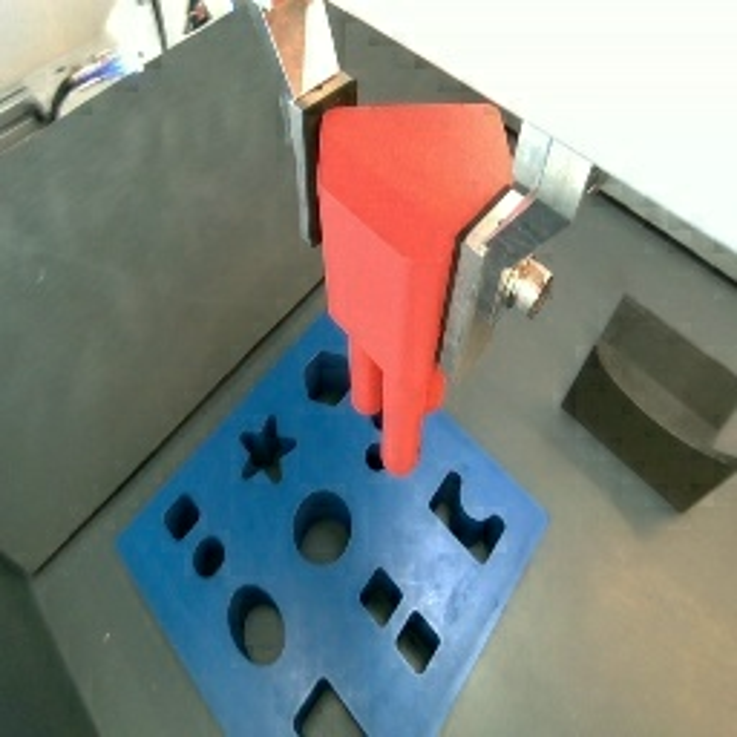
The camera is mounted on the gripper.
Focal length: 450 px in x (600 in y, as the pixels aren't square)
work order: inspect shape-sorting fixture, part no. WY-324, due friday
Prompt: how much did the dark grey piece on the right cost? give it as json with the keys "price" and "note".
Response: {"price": null, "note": "can't tell the price from a photo"}

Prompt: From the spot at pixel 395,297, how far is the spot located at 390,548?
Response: 0.233 m

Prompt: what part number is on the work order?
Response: the part number on the work order is WY-324.

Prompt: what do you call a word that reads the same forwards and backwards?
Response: a palindrome

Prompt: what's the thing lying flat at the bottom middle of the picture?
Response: it's a blue board with holes cut out in different shapes.

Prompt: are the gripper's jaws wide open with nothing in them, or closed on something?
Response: closed on something

